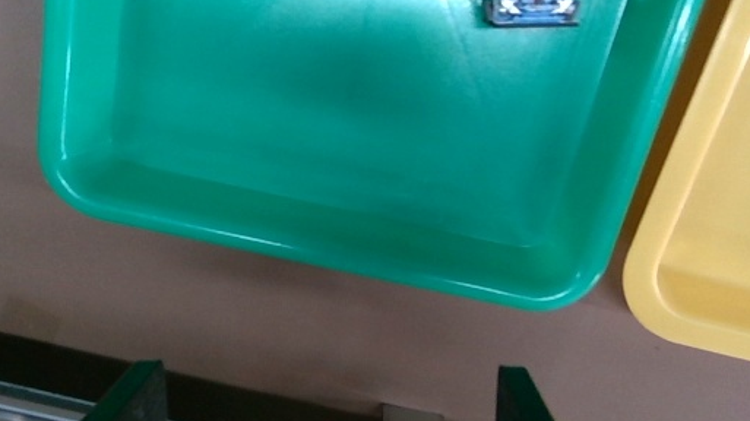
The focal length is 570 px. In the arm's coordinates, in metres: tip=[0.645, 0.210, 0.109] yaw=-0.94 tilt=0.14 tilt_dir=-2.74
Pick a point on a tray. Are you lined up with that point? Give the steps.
Tray: at (277, 76)
Where the gripper would land: (353, 258)
Error right in the image ≈ -0.034 m
Error up in the image ≈ 0.077 m
Image right, in the arm's axes = (cos(yaw), sin(yaw)) = (cos(-0.94), sin(-0.94)) = (0.590, -0.808)
Image up, in the arm's axes = (-sin(yaw), cos(yaw)) = (0.808, 0.590)
Move = error right × image right + error up × image up = -0.034 × (0.590, -0.808) + 0.077 × (0.808, 0.590) = (0.042, 0.073) m
Target = tip + move = (0.645, 0.210) + (0.042, 0.073) = (0.687, 0.283) m
Distance to move = √(0.042² + 0.073²) = 0.084 m
Lined up (within 0.02 m)? 0.084 ≥ 0.02, so no
